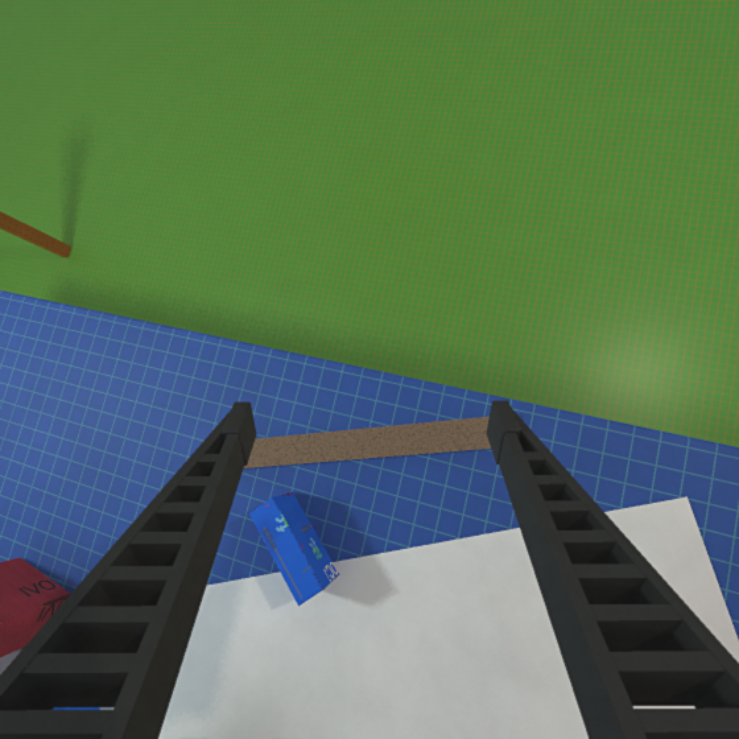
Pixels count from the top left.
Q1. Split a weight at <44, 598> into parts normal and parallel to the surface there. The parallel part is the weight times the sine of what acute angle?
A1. about 89°

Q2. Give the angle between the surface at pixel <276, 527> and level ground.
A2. about 0°

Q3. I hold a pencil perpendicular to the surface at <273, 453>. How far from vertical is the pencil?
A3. about 0°

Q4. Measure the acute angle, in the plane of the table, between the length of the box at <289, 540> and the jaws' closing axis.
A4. about 56°

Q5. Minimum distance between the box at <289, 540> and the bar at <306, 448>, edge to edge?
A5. about 23 mm

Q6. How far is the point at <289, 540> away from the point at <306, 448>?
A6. about 79 mm

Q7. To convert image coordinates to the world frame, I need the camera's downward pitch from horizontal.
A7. about 74°

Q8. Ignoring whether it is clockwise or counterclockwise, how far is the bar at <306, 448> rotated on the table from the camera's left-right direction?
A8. about 5°

